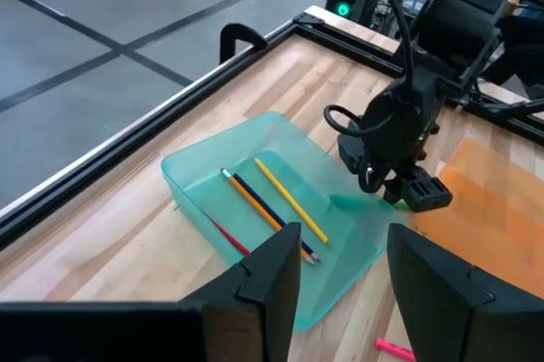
How far is the dark pencil at pixel (238, 178) from my fingertips? Answer in a sentence.

The dark pencil at pixel (238, 178) sits 37.8 centimeters from the gripper's fingertips.

Estimate the distance from the fingertips to the yellow pencil at pixel (269, 175). Answer in a sentence.

The distance separating the yellow pencil at pixel (269, 175) from the fingertips is 38.6 centimeters.

